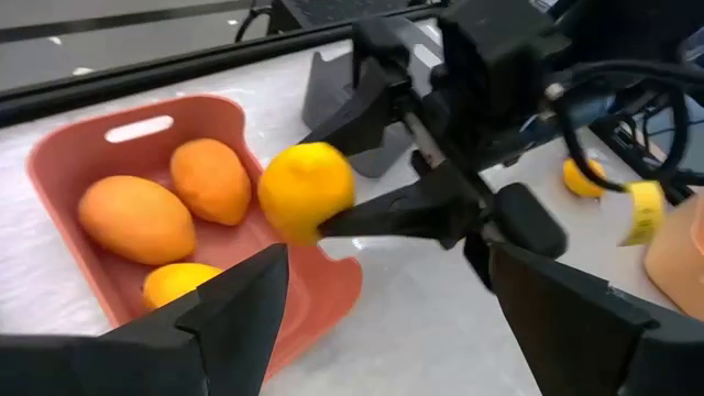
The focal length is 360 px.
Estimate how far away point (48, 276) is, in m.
0.253
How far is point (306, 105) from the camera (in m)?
0.398
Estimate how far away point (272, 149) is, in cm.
38.2
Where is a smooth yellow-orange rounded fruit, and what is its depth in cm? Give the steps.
Location: (209, 174)
Edge pixels: (188, 142), (236, 223)
Apparent size = sqrt((236 - 188)^2 + (223 - 142)^2) = 94 px
Actual size ≈ 7.6 cm
Depth = focal length * actual size / apparent size = 360 * 7.6 / 94 = 29.1 cm
